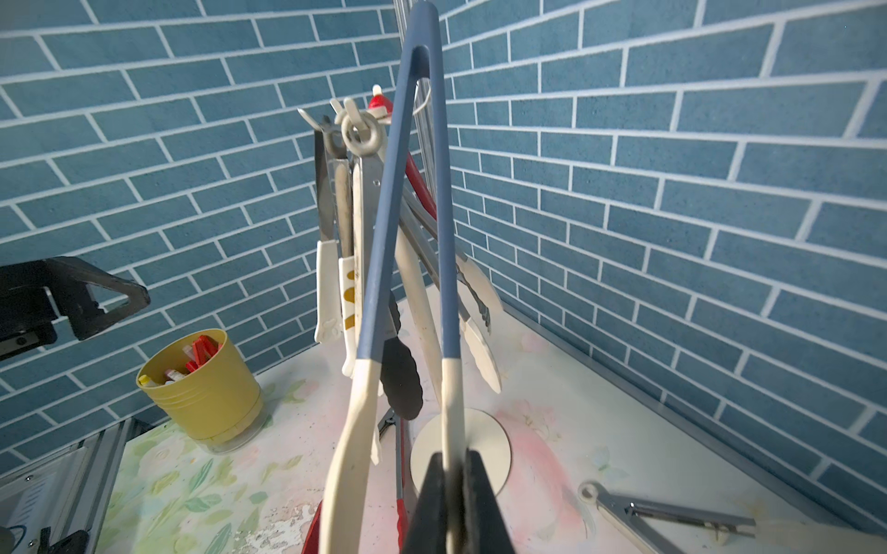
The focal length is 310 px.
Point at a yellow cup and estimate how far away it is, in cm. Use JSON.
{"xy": [214, 405], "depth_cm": 46.4}
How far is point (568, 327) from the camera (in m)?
0.598
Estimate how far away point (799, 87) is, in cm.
25.2
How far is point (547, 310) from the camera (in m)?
0.632
